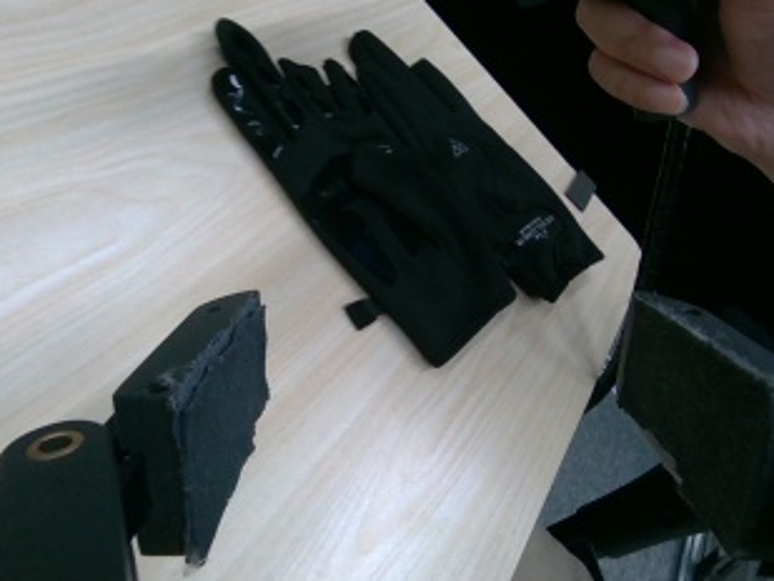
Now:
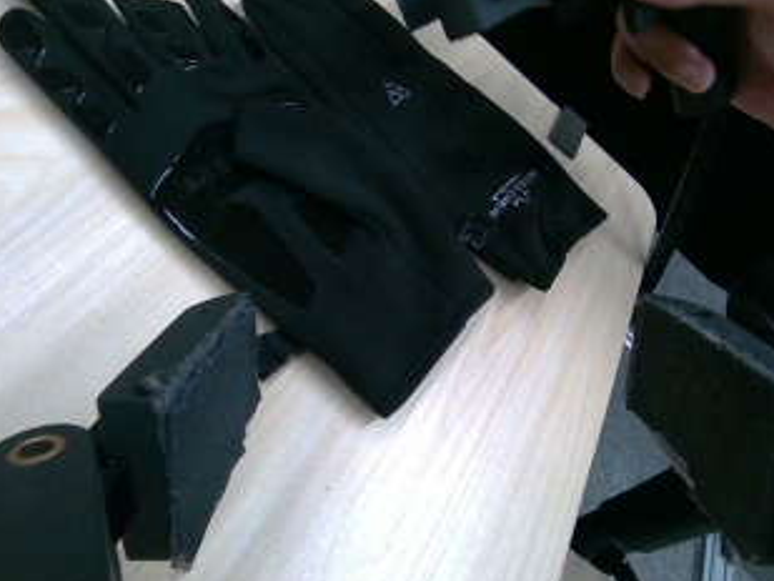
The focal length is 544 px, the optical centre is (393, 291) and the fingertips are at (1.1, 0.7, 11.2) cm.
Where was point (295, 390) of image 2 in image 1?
[379, 340]
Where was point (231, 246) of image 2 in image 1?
[345, 238]
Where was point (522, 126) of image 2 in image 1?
[546, 182]
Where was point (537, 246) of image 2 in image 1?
[549, 270]
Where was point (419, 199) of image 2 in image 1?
[470, 224]
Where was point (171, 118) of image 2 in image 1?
[313, 149]
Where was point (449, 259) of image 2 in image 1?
[487, 269]
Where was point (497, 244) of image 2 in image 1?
[521, 264]
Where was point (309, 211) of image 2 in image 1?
[395, 223]
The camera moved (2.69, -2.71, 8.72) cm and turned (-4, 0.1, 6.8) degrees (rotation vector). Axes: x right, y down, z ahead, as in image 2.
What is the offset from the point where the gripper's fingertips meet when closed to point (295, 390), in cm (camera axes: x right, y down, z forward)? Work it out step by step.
Match in image 1: (379, 340)
Lens distortion: small
Without the rotation = (379, 340) rotated by (4, -0.1, -6.8) degrees = (382, 303)
Parallax in x = 382 - 295 = 87 px
Pixels from centre = 382 - 393 = -11 px
Depth = (focal length * move right - pixels from centre * move ahead) / parallax = (544 * 2.69 - (-11) * 8.72) / 87 = (1463.36 - (-95.92)) / 87 = 1559.28 / 87 = 17.9 cm
Right of the camera = (x - centre x) * depth / focal length = (295 - 393) * 17.9 / 544 = -3.2 cm
Down from the camera = (y - centre y) * depth / focal length = (390 - 291) * 17.9 / 544 = 3.3 cm
From the fingertips = (right, down, depth) - fingertips = (-3.2, 3.3, 17.9) - (1.1, 0.7, 11.2) = (-4.3, 2.6, 6.7) cm
Would the fingertips close on that exact spot? no
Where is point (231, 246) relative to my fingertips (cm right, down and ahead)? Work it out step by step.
Match in image 1: (345, 238)
Lens distortion: small
Without the rotation = (345, 238) rotated by (4, -0.1, -6.8) degrees = (335, 206)
Parallax in x = 335 - 231 = 104 px
Pixels from centre = 335 - 393 = -58 px
Depth = (focal length * move right - pixels from centre * move ahead) / parallax = (544 * 2.69 - (-58) * 8.72) / 104 = (1463.36 - (-505.76)) / 104 = 1969.12 / 104 = 18.9 cm
Right of the camera = (x - centre x) * depth / focal length = (231 - 393) * 18.9 / 544 = -5.6 cm
Down from the camera = (y - centre y) * depth / focal length = (246 - 291) * 18.9 / 544 = -1.6 cm
From the fingertips = (right, down, depth) - fingertips = (-5.6, -1.6, 18.9) - (1.1, 0.7, 11.2) = (-6.7, -2.3, 7.7) cm
Would the fingertips close on that exact spot? no
